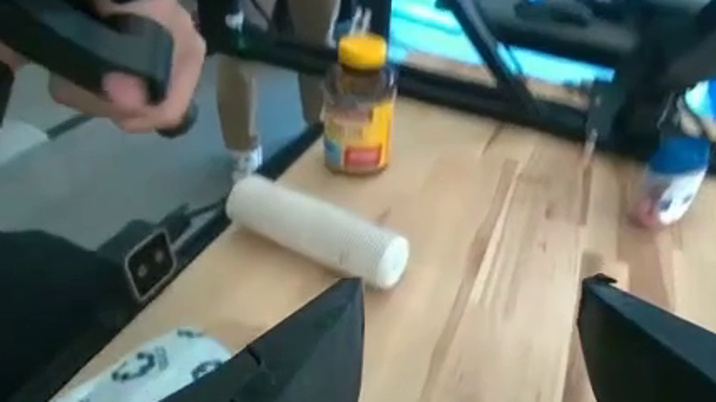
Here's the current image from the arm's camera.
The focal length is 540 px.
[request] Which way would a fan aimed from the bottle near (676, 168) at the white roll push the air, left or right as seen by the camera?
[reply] left
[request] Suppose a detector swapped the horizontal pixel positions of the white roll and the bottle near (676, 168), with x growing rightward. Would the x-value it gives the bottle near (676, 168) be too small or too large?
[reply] too small
